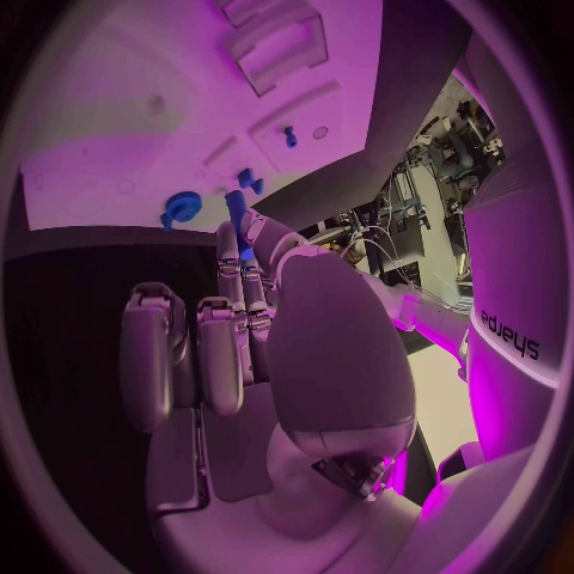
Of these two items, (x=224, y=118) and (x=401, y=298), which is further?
(x=401, y=298)

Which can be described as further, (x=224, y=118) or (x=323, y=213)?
(x=323, y=213)

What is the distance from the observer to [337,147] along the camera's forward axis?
0.23m

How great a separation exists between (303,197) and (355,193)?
221mm

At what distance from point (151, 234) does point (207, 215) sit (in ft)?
0.42

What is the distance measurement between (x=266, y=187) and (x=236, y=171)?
0.286ft

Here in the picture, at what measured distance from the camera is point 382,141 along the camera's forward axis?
0.762 feet

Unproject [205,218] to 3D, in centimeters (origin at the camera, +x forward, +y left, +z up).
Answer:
(30.6, 16.5, 11.6)

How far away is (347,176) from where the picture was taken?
35.4 centimetres

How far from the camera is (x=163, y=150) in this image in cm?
11.9

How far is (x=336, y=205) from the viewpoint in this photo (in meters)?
0.55

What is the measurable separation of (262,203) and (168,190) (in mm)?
219

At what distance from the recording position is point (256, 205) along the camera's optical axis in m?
0.35

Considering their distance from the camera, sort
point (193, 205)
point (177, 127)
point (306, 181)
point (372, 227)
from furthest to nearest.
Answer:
point (372, 227) > point (306, 181) > point (193, 205) > point (177, 127)

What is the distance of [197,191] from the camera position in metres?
0.22

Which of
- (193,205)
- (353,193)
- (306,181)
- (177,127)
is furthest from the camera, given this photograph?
(353,193)

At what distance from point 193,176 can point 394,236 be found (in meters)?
1.67

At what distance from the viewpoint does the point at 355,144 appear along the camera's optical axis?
228 millimetres

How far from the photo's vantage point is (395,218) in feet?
4.20

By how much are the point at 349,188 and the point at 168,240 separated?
0.51 meters

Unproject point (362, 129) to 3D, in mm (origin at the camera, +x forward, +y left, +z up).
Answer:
(194, -129, 203)

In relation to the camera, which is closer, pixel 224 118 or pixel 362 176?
pixel 224 118

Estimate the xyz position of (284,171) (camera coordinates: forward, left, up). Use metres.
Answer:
(0.254, -0.002, 0.160)
